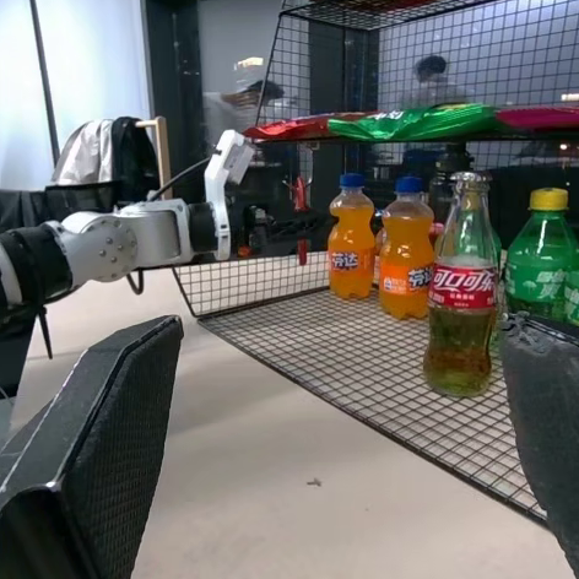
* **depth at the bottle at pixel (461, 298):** 14.5 inches
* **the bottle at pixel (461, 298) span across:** 1.8 inches
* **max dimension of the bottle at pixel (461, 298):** 6.9 inches
